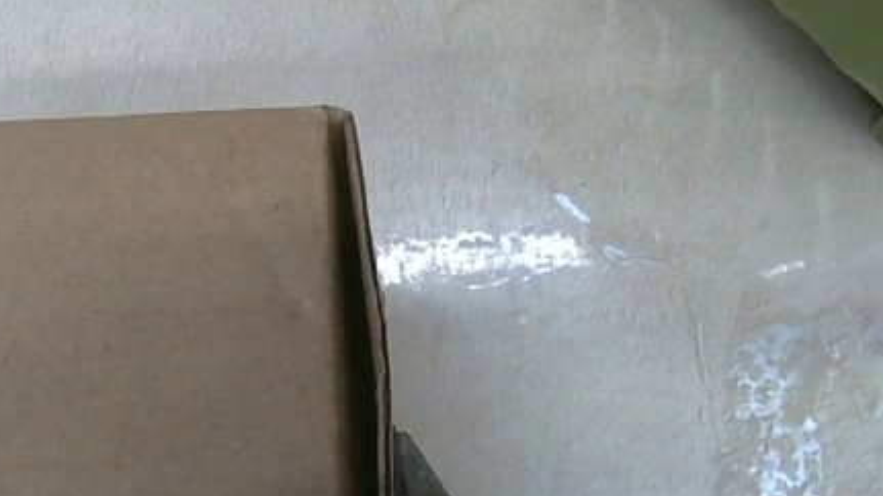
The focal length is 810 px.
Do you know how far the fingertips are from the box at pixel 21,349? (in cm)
7.6 centimeters from the fingertips.
